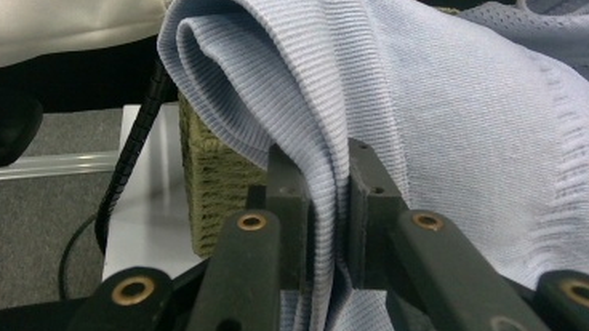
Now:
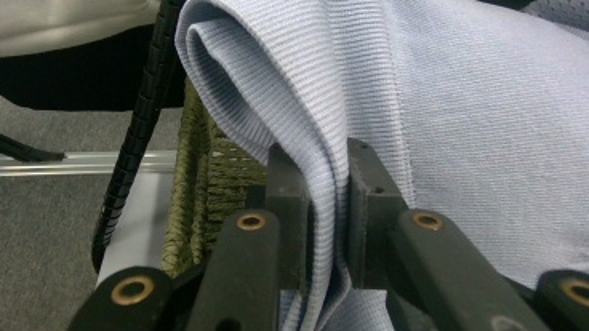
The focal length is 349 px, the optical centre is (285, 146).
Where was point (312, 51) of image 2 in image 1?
moved
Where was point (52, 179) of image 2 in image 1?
out of view
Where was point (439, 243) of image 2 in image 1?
on the gripper
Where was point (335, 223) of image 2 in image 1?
moved
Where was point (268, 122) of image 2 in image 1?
moved
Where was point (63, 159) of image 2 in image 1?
[10, 164]
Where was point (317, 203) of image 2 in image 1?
moved
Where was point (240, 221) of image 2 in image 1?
on the gripper
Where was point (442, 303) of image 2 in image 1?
on the gripper
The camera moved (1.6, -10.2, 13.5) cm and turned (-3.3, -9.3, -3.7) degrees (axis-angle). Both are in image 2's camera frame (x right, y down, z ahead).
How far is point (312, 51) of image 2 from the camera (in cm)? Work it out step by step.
Same point in image 1: it moved, so can't triangulate
Depth by eye: about 8.9 cm
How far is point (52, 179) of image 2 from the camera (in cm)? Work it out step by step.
Same point in image 1: out of view, so can't triangulate
Depth by eye: about 106.3 cm
